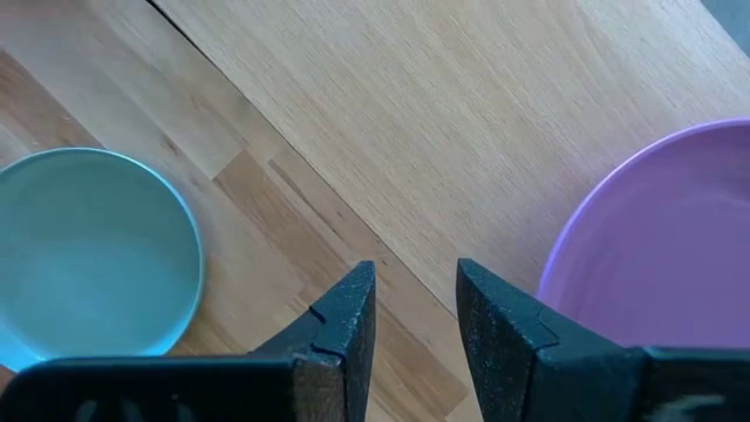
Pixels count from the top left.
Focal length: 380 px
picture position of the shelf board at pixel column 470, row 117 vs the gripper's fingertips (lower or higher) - Higher.
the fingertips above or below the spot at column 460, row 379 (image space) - Above.
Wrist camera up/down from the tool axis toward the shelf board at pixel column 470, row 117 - Up.
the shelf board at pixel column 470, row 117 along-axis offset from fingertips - 9 cm.
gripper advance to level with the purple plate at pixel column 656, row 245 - 7 cm.
